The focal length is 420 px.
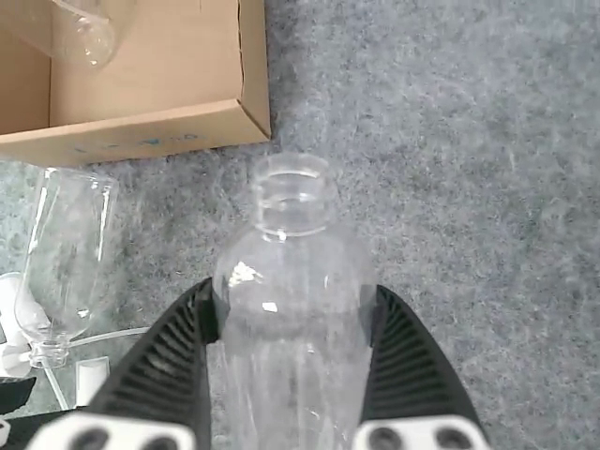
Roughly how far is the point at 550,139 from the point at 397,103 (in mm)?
85

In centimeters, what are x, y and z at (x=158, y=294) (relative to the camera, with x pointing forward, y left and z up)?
(25.9, 9.2, -4.2)

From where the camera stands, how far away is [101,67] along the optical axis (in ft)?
0.960

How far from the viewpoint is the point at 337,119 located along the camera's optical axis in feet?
0.835

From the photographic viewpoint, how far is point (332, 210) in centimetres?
24.5

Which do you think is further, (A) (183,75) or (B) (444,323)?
(A) (183,75)

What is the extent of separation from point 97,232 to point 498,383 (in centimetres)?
25.1

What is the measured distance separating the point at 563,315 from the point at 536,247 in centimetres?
3.7

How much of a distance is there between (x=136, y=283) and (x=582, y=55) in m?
0.291

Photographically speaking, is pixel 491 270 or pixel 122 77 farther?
pixel 122 77

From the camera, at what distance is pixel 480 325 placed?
0.222 metres

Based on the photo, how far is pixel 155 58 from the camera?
0.286m

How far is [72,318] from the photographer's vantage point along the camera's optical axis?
0.870 ft

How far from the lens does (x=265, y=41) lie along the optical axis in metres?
0.268

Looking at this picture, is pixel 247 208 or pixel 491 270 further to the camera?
pixel 247 208

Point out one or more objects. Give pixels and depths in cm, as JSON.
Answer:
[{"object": "box wall", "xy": [142, 130], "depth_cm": 22.3}]

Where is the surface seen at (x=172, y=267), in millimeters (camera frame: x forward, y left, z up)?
(260, 84, -26)

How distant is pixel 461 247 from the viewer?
0.754 feet
